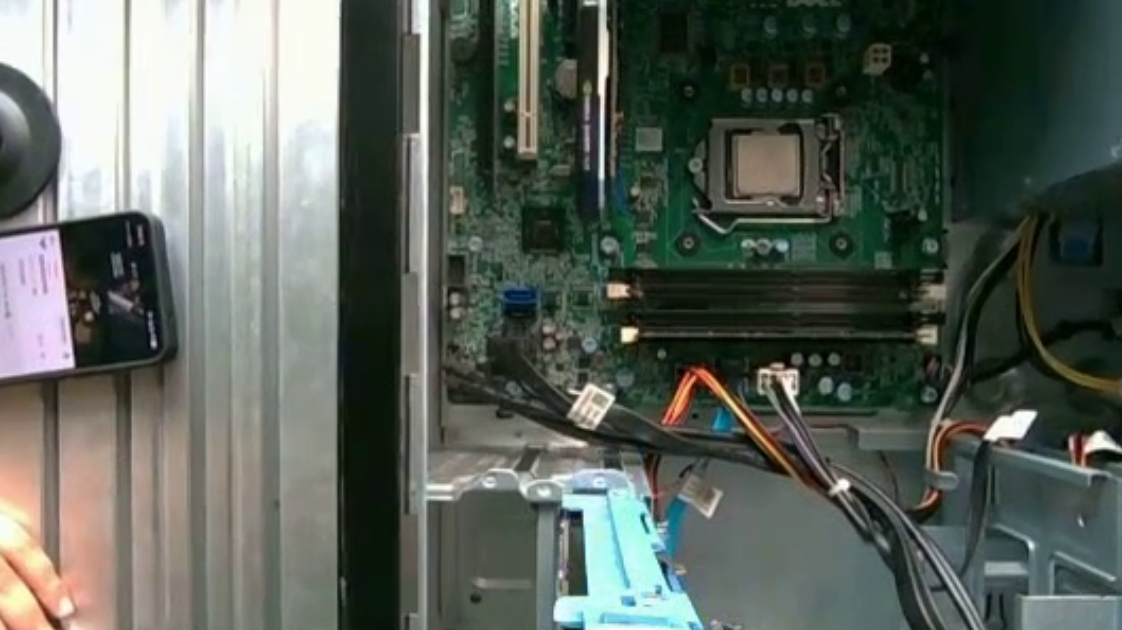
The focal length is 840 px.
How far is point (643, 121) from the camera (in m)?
0.415
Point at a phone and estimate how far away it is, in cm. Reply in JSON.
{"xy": [60, 298], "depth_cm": 42.7}
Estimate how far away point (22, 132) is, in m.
0.433
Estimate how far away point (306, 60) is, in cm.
43.4
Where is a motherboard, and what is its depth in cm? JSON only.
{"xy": [696, 149], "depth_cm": 41.2}
